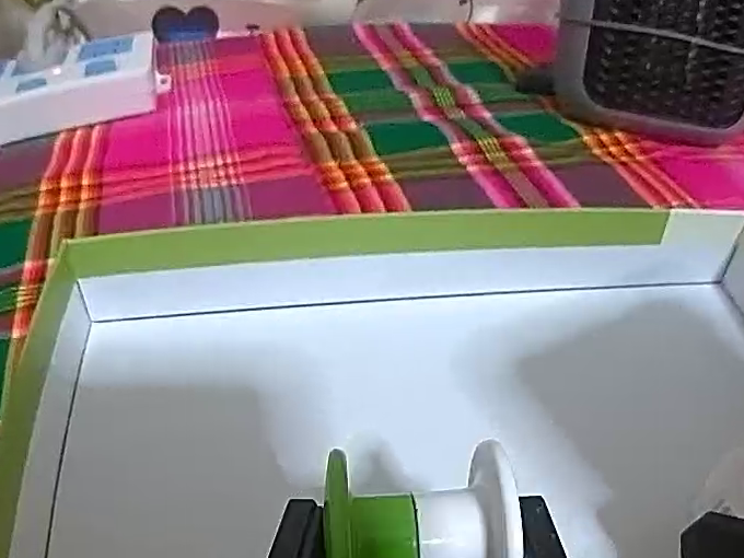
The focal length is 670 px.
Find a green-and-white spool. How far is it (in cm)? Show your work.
Position in the image: (410, 538)
Endpoints: (324, 544), (521, 530)
Size in the image = √((521 - 324)² + (544 - 530)²) = 197 px
Actual size ≈ 3.1 cm
Depth = focal length × actual size / size in the image = 670 × 3.1 / 197 = 10.5 cm
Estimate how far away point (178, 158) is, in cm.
29.6
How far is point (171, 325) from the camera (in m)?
0.210
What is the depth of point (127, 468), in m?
0.171
